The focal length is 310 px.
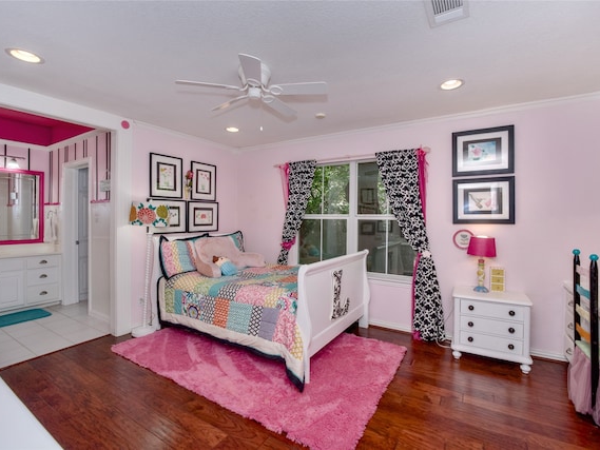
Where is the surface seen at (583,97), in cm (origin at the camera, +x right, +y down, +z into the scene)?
(251, -113, 270)

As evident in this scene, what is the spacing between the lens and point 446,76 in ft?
7.78

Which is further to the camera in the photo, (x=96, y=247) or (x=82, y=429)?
(x=96, y=247)

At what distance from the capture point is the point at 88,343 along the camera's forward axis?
10.8 ft

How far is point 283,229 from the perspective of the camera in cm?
442

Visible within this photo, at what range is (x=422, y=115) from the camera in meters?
3.27

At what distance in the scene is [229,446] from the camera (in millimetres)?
1832

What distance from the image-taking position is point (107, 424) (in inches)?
80.2

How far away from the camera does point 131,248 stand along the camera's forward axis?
356cm

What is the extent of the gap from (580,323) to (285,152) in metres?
3.63

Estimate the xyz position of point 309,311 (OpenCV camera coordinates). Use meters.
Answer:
(0.08, 0.71, 2.55)

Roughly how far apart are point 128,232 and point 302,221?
6.96 feet

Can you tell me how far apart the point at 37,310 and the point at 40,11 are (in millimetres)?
4107

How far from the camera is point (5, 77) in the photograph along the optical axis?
2.53 m

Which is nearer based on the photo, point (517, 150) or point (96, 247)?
point (517, 150)

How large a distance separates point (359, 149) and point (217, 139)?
6.53 feet

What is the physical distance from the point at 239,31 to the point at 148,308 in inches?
123

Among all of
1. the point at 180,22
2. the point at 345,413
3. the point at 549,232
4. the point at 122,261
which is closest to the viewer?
the point at 180,22

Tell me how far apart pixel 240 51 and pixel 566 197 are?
307cm

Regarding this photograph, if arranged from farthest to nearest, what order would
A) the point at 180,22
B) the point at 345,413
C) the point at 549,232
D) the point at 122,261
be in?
the point at 122,261, the point at 549,232, the point at 345,413, the point at 180,22

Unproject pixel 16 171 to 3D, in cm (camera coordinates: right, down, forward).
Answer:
(-396, -75, 442)

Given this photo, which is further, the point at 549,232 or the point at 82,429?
the point at 549,232

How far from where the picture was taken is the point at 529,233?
9.67 feet
